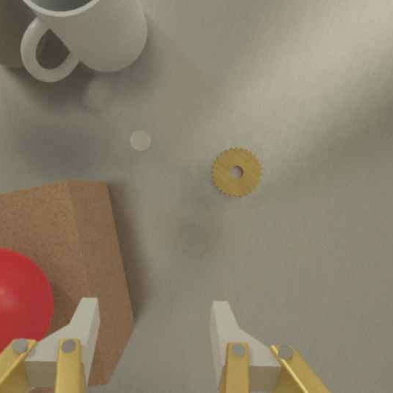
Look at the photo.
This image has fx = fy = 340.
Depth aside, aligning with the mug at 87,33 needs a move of 2 in to the left and 3 in up.
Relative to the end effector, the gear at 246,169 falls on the right.
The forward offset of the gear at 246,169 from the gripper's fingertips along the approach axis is 7 in.
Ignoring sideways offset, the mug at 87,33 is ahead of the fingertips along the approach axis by 7 in.
